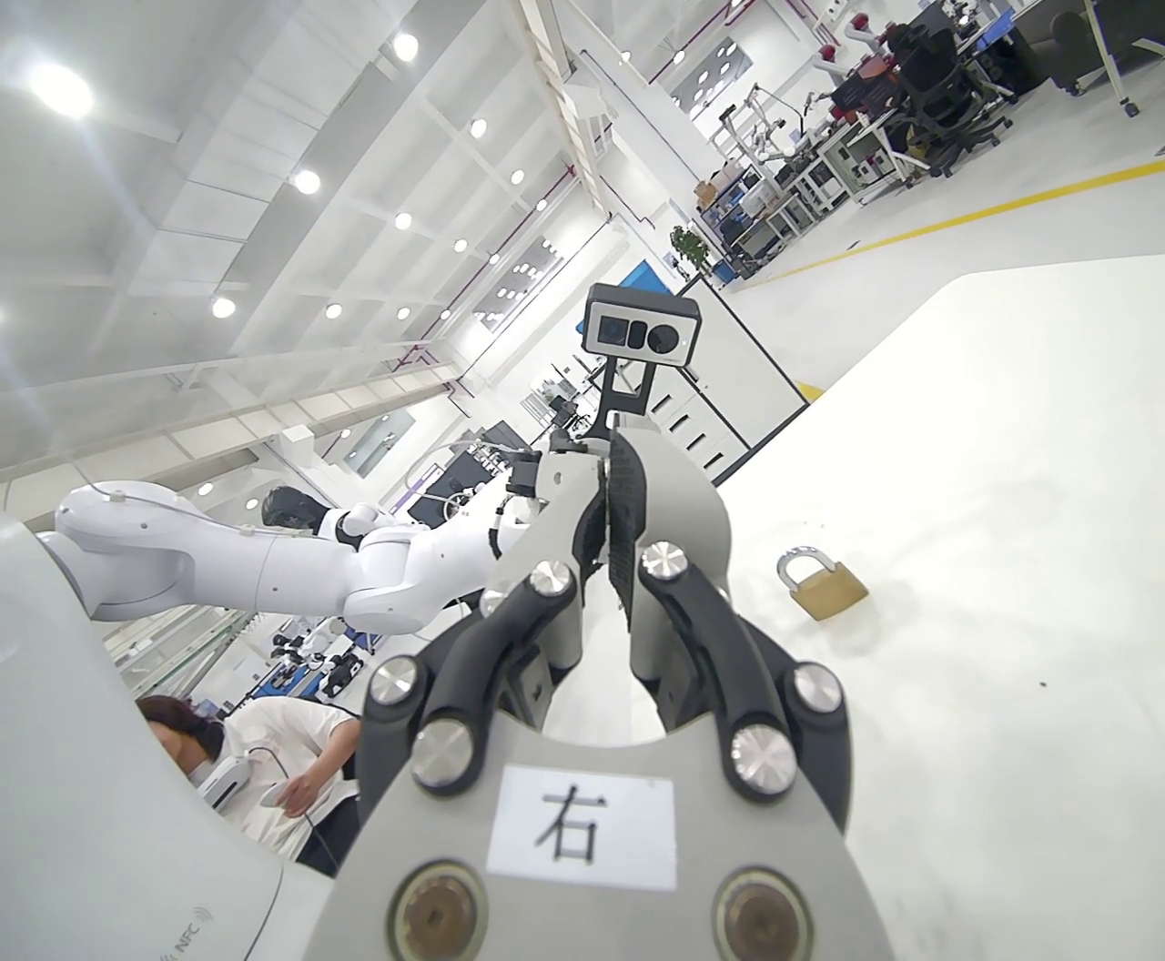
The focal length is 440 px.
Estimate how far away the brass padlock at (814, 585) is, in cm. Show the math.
True size ≈ 4.1 cm
Opposite edges: (797, 603), (836, 563)
Size in pixels = √((836 − 797)² + (603 − 563)²) = 56 px
Distance = focal length × true size ÷ size in pixels = 440 × 4.1 ÷ 56 = 32.2 cm
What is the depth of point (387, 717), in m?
0.064
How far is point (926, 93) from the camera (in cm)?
334.5
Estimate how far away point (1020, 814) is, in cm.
15.6
